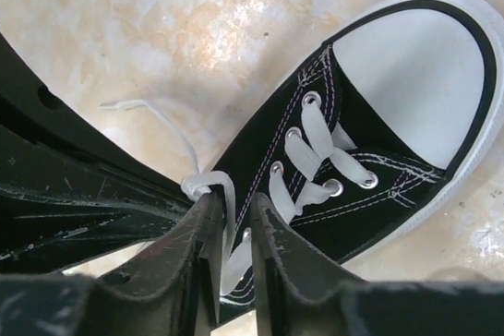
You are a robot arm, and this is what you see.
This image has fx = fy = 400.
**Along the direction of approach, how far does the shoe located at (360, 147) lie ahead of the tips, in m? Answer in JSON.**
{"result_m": 0.027}

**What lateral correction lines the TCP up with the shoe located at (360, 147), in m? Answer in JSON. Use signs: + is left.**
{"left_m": -0.053}

